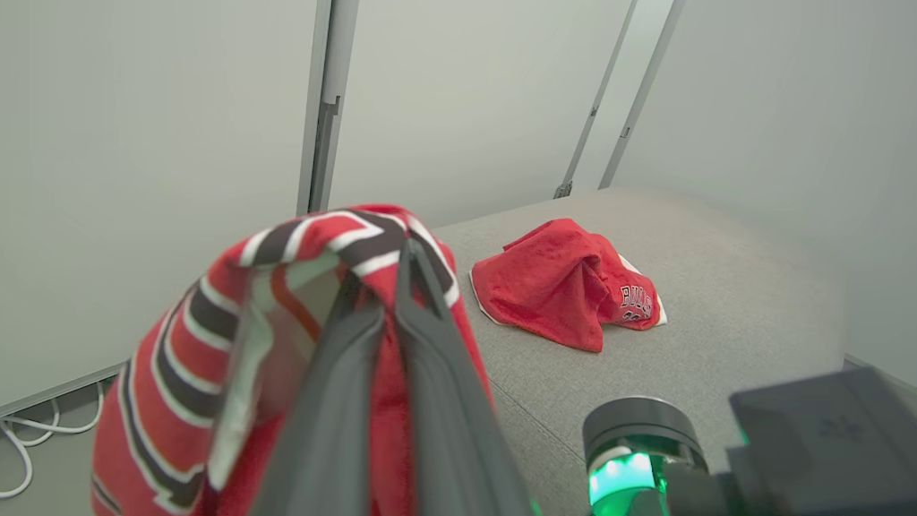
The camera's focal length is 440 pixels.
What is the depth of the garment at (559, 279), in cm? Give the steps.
Actual size ≈ 14.0 cm
Edge pixels: (536, 228), (592, 351)
Apparent size = √((592 - 536)² + (351 - 228)²) = 135 px
Distance = focal length · actual size / apparent size = 440 · 14.0 / 135 = 45.6 cm
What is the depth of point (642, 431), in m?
0.15
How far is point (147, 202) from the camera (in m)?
0.60
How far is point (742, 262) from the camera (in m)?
0.75
